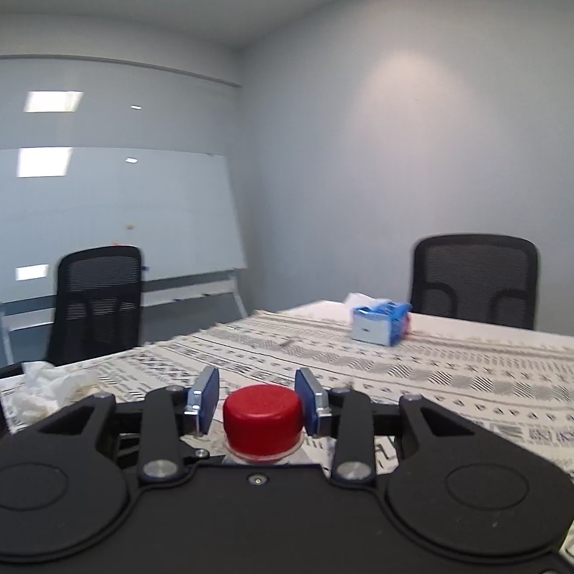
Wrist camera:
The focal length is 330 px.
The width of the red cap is 29 millimeters.
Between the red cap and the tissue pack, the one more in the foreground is the red cap.
